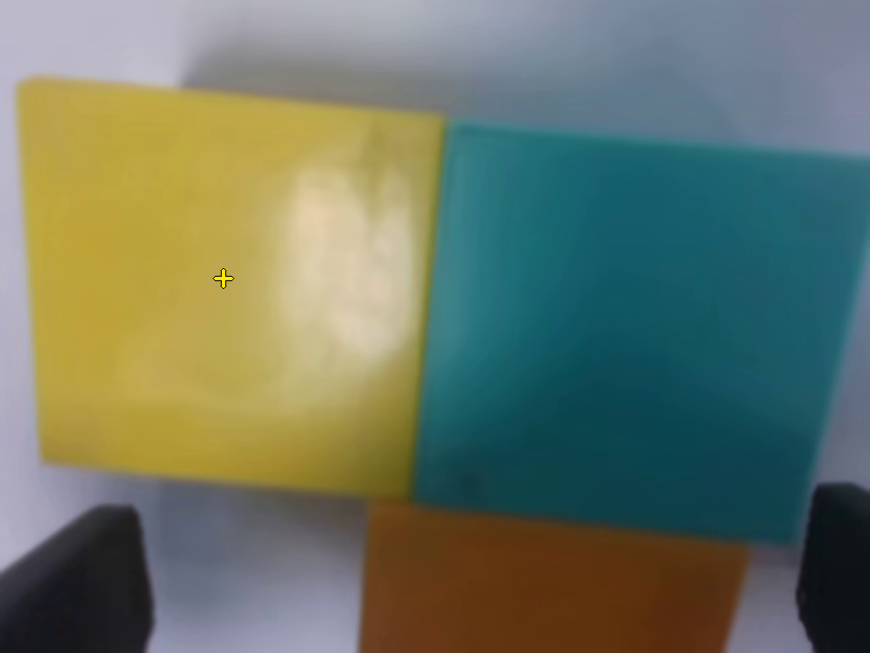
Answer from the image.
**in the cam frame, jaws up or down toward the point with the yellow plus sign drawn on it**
up

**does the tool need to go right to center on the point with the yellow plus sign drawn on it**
nope

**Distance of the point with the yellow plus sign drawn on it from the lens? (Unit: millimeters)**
94 millimeters

